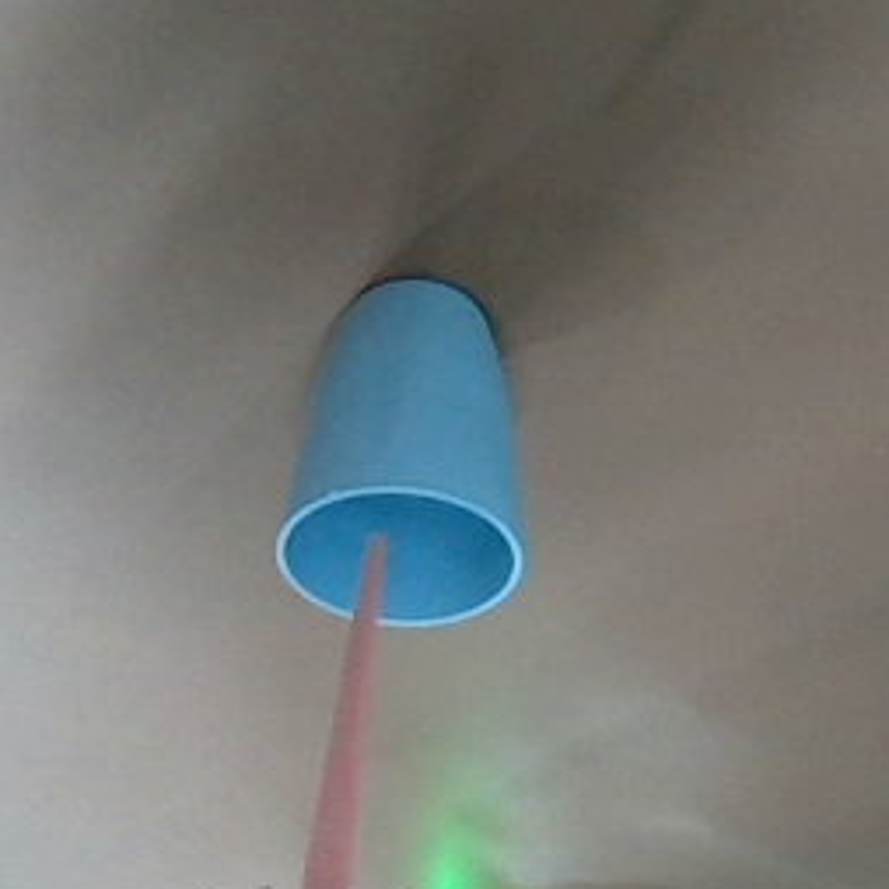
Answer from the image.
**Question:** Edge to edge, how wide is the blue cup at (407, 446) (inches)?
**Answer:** approximately 2.6 inches

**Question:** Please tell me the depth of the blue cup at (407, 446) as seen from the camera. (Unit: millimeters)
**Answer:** approximately 406 millimeters

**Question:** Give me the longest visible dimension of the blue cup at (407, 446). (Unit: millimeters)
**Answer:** approximately 119 millimeters

